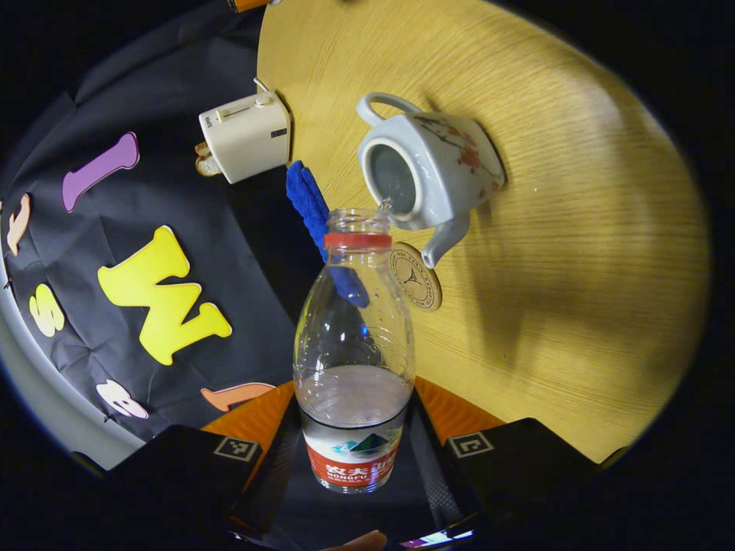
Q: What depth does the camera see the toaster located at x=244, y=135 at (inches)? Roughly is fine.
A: 12
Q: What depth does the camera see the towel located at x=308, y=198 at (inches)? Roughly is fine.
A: 17
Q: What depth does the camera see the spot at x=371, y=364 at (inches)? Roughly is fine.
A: 4
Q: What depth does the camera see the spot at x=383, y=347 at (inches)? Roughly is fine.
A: 4
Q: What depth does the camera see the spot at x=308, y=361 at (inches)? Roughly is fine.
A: 4
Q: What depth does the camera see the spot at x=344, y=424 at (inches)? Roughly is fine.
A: 3
